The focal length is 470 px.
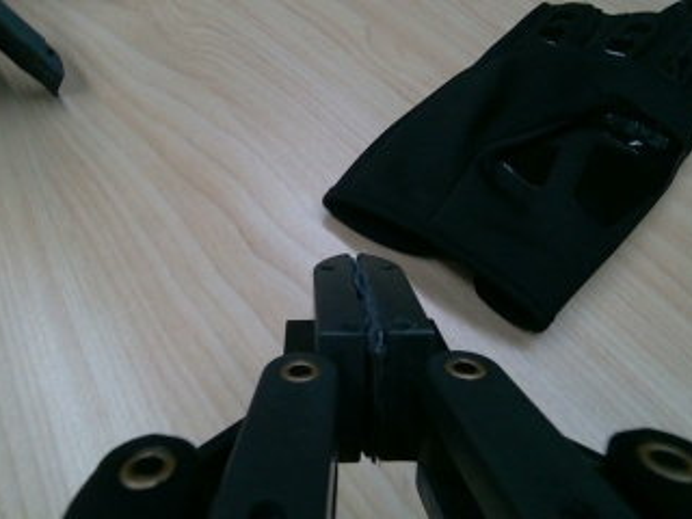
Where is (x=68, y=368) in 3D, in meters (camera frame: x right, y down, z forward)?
(-0.094, 0.037, 0.152)

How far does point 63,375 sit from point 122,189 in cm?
8.2

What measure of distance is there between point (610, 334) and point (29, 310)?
0.680 feet

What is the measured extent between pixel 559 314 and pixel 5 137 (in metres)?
0.251

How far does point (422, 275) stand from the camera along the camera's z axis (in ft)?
0.582

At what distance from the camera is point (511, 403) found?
0.212ft

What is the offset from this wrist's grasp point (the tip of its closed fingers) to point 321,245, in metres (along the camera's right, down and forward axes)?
(-0.011, -0.014, 0.070)

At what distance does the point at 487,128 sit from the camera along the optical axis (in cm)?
20.6

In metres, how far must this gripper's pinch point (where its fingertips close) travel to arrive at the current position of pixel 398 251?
0.074

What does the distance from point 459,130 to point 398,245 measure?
2.35 inches

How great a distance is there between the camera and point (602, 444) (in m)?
0.149

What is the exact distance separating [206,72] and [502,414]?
23.0cm

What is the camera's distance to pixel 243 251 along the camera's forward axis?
17.9cm

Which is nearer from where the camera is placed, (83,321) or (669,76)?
(83,321)

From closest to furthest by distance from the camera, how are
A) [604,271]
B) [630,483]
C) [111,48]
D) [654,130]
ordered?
[630,483], [604,271], [654,130], [111,48]

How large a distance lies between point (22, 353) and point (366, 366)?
5.44 inches

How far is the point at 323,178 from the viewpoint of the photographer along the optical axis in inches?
7.90

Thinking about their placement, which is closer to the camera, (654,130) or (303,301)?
(303,301)

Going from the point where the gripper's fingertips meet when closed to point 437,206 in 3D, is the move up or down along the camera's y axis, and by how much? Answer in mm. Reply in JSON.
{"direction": "up", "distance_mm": 29}

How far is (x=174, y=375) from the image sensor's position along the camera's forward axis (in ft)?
0.500

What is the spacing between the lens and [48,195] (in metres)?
0.191

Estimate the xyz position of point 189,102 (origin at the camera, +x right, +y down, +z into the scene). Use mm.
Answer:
(-77, -77, 225)

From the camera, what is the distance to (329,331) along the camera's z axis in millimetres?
77

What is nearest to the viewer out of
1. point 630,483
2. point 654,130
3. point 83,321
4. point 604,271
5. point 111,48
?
point 630,483

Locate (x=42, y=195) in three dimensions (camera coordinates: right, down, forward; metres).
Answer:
(-0.130, -0.027, 0.191)

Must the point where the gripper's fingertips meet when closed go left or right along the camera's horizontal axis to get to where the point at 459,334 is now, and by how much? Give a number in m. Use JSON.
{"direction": "right", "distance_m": 0.038}
